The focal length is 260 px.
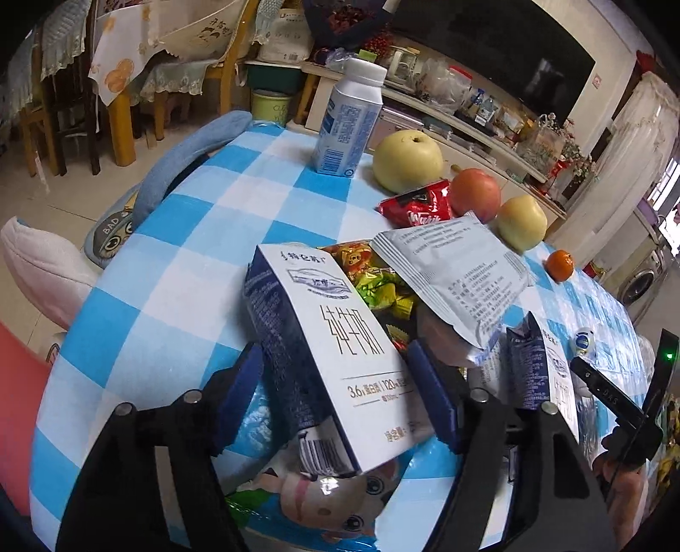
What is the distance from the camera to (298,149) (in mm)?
302

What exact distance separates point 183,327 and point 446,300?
0.156 m

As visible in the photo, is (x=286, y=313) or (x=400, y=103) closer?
(x=286, y=313)

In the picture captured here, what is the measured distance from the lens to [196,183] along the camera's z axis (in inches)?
8.43

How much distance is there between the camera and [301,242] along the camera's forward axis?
0.202 metres

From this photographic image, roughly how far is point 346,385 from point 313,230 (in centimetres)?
15.0

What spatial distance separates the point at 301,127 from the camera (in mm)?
1147

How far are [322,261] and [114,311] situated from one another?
5.55 inches

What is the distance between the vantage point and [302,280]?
0.402 ft

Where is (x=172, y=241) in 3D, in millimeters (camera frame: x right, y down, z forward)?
(-124, -27, 168)

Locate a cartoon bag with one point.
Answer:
(306, 501)

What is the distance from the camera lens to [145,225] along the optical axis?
6.65 inches

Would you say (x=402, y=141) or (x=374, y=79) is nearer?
(x=374, y=79)

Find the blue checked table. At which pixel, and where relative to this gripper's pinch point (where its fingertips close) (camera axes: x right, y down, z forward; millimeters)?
(179, 263), offset (-110, -44, 28)

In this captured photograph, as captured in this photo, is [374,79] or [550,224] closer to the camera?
[374,79]

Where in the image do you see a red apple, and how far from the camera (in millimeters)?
(474, 195), 276 millimeters

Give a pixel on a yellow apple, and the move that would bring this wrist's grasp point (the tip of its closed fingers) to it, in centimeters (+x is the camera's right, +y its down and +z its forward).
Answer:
(521,221), offset (25.1, -11.1, 15.1)

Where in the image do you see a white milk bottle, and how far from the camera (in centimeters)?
(349, 123), 22.9 centimeters

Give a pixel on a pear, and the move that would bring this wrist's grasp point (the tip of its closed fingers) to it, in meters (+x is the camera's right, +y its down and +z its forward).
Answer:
(408, 161), offset (0.078, -0.159, 0.122)

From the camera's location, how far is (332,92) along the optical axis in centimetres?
21.7

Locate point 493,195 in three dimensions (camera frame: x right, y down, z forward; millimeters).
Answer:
(196, -103, 271)

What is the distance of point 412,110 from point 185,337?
1.333m

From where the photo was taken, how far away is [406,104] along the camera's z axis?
101.6 cm
